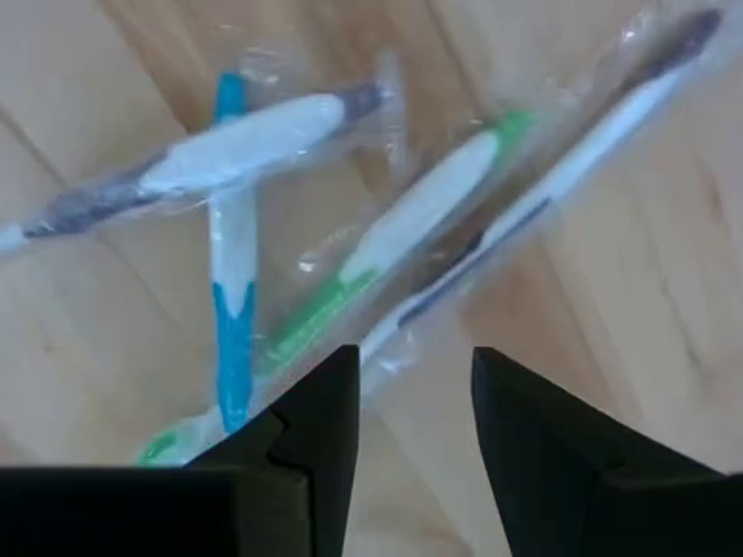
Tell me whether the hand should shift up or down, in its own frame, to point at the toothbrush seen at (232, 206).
up
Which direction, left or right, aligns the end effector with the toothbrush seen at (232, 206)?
left
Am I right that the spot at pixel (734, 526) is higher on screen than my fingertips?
no
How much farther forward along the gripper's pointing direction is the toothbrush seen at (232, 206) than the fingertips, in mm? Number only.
50
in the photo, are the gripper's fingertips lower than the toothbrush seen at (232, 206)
yes
